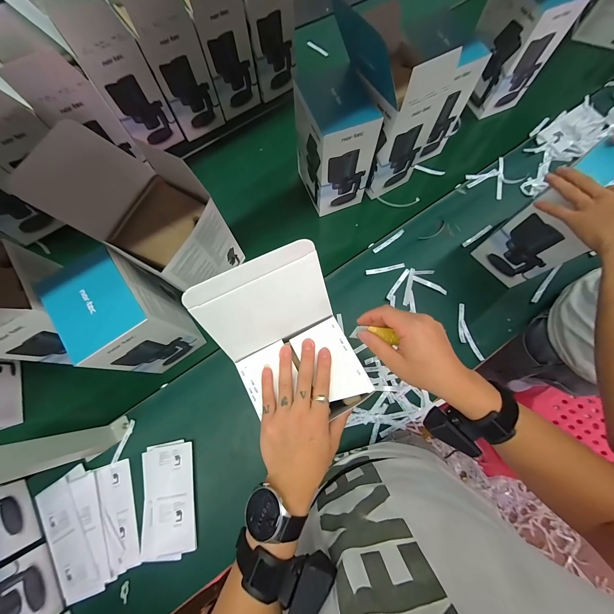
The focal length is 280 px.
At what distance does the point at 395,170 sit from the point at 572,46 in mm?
817

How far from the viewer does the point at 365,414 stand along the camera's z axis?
561 millimetres

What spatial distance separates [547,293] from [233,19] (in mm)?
893

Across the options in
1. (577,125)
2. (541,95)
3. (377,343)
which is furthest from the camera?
(541,95)

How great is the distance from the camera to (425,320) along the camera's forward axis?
0.32 m

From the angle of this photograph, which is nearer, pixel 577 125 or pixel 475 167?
pixel 577 125

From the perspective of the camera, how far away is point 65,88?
0.49m

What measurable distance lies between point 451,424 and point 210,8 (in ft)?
2.77

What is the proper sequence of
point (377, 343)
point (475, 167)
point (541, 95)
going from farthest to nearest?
point (541, 95) → point (475, 167) → point (377, 343)

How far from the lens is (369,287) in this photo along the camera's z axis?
628mm

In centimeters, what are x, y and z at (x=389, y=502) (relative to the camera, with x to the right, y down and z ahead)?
(9.4, 22.4, 31.8)

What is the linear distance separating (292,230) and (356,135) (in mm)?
384

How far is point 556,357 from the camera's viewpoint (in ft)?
1.80

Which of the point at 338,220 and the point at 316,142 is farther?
the point at 338,220

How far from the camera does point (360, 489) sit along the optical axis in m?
0.35

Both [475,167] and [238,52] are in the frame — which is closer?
[238,52]

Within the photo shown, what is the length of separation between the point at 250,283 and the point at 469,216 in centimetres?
63.3

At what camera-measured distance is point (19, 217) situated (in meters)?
0.61

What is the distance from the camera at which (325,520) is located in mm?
341

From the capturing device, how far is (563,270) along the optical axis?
614mm

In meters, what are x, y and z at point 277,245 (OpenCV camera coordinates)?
(-0.090, -0.190, 0.850)

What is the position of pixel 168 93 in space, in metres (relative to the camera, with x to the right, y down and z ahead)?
(-0.317, -0.491, 0.636)

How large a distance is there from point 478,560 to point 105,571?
2.017 ft
